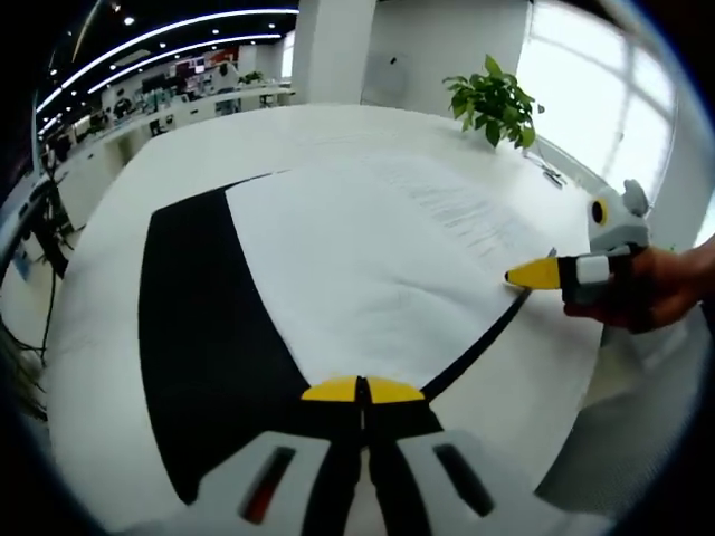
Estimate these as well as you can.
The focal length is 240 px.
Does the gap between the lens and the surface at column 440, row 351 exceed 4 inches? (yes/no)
Yes.
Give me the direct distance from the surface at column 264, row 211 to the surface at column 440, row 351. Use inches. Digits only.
8.3
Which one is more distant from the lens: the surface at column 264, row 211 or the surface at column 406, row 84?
surface at column 406, row 84
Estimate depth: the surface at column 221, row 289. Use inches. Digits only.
6.2
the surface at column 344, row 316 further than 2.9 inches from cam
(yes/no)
Yes.
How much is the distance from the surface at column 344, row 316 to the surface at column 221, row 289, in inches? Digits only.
3.8
